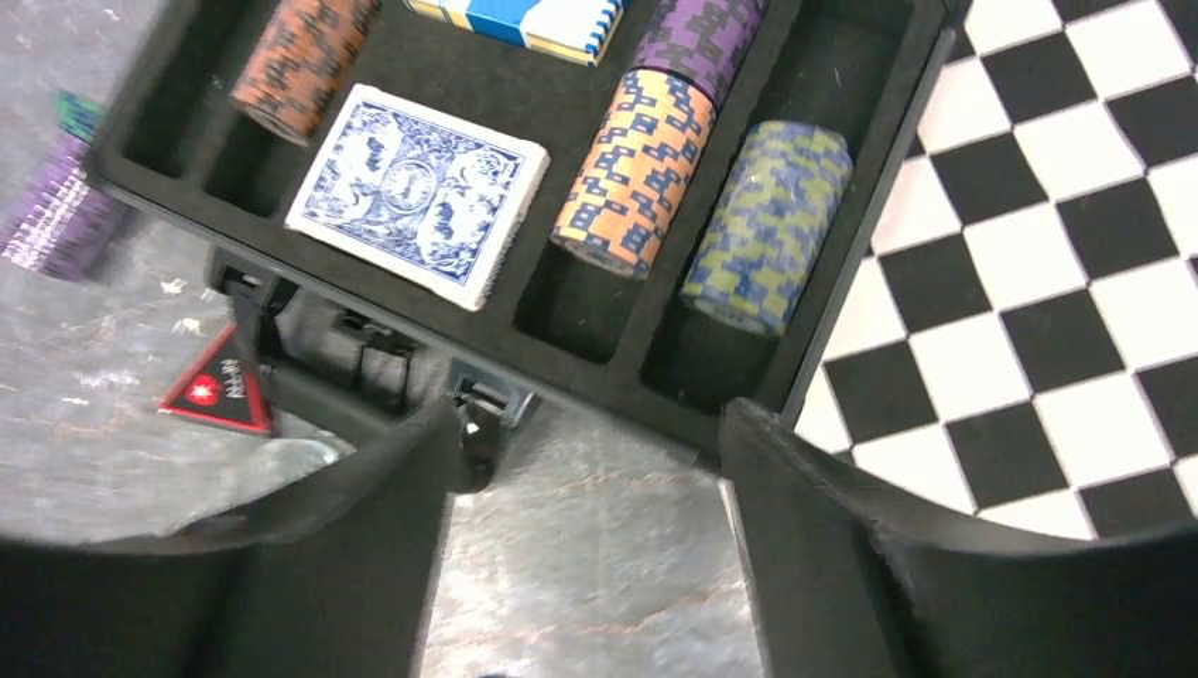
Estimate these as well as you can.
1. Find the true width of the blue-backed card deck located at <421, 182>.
About 6.5 cm across.
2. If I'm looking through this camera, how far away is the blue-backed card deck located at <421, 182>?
About 23.6 cm from the camera.
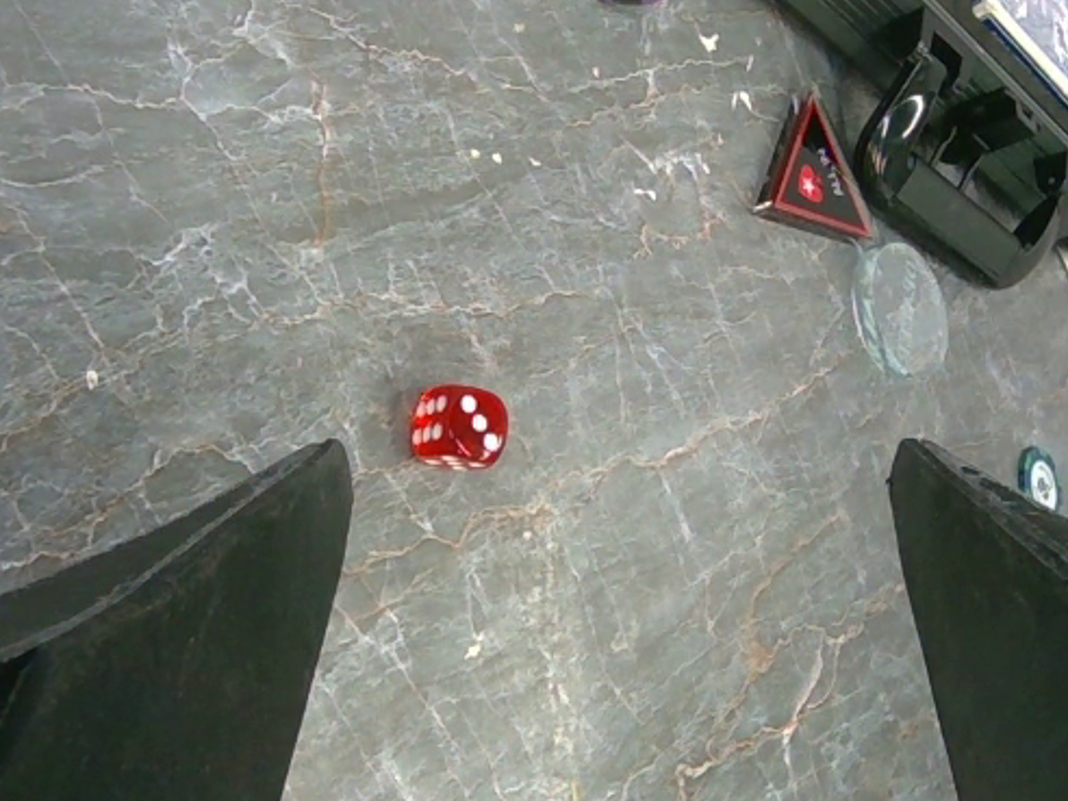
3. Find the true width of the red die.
About 2.3 cm across.
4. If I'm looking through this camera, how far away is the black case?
About 40.8 cm from the camera.
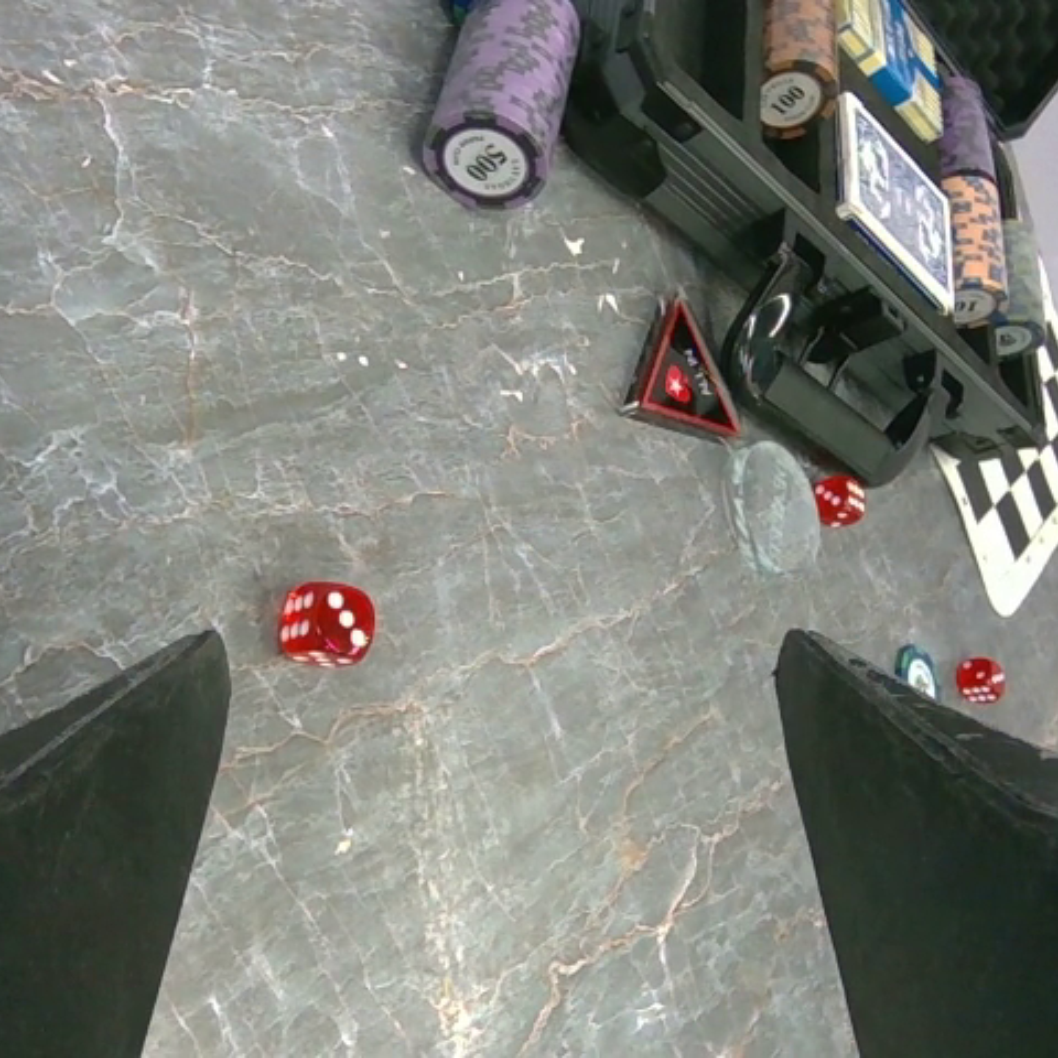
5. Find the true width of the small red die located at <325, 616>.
About 2.3 cm across.
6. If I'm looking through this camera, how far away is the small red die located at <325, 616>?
About 22.9 cm from the camera.
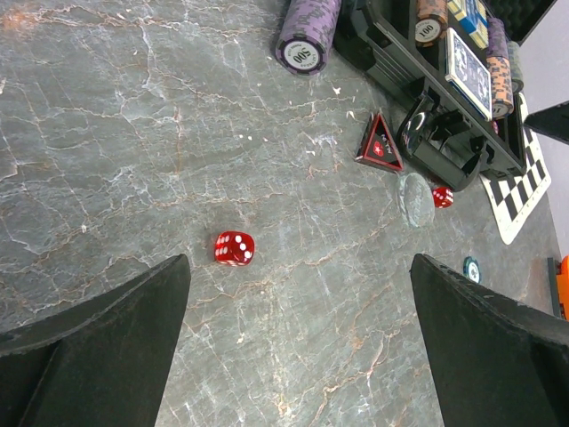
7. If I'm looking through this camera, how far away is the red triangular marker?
About 35.5 cm from the camera.
